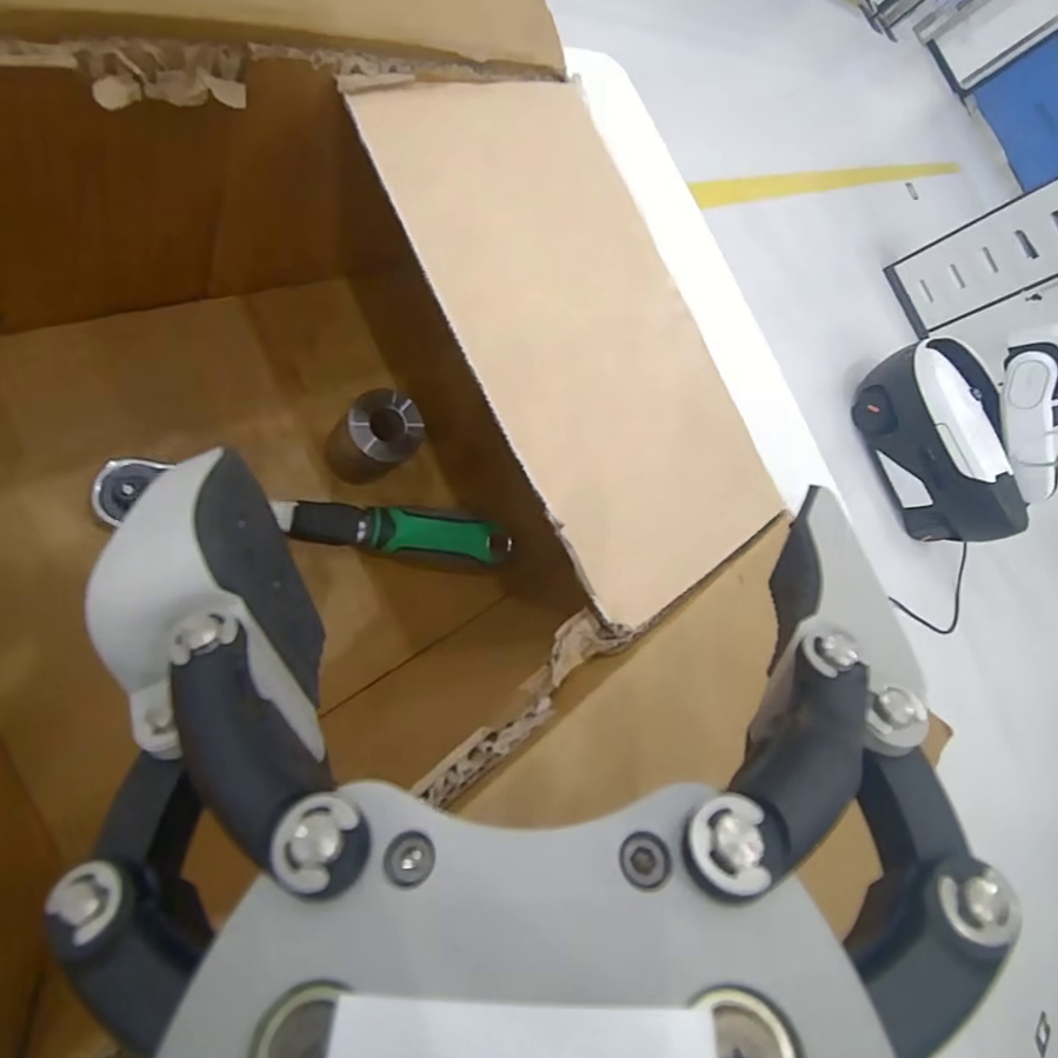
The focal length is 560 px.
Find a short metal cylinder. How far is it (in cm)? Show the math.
Position in the image: (374, 436)
Endpoints: (351, 403), (395, 468)
Size in pixels = sqrt((395 - 351)**2 + (468 - 403)**2) = 78 px
Real size ~ 3.8 cm
Depth = focal length * real size / size in pixels = 560 * 3.8 / 78 = 27.3 cm
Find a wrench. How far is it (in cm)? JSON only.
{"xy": [400, 534], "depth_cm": 29.5}
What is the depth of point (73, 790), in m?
0.209
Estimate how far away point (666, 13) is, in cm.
207.0
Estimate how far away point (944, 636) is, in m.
1.950
